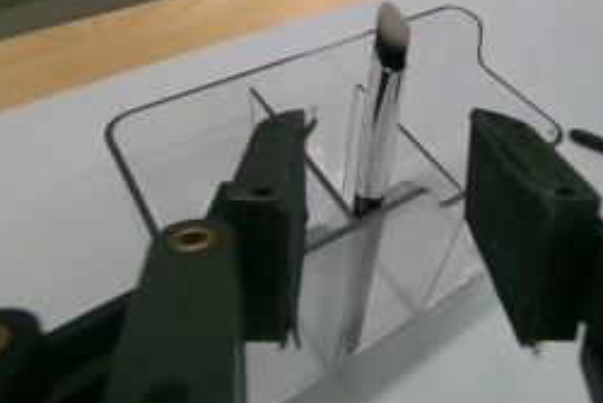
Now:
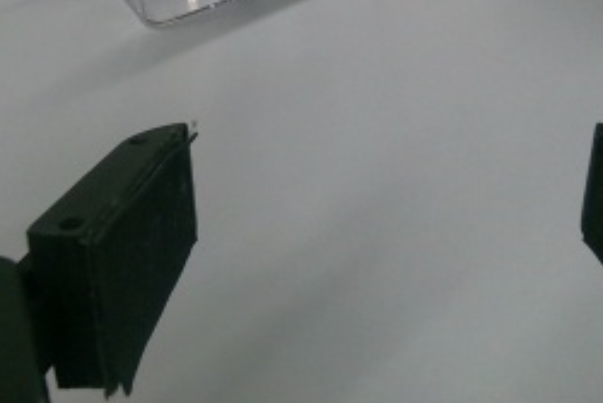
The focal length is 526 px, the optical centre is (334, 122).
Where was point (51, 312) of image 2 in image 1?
on the gripper
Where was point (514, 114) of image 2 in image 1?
out of view
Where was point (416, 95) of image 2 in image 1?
out of view
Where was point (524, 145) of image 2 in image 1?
out of view
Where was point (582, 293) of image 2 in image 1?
out of view
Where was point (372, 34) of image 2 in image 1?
out of view
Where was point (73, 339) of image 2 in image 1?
on the gripper
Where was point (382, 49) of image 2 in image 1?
out of view
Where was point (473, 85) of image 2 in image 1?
out of view
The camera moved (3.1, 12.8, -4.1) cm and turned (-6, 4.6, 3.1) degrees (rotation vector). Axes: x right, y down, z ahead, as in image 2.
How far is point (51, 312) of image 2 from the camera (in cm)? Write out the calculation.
In image 1: it moves with the camera, so can't triangulate
Depth ≈ 6.5 cm
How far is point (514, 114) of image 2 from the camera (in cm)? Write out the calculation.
In image 1: out of view, so can't triangulate
Depth ≈ 21.3 cm
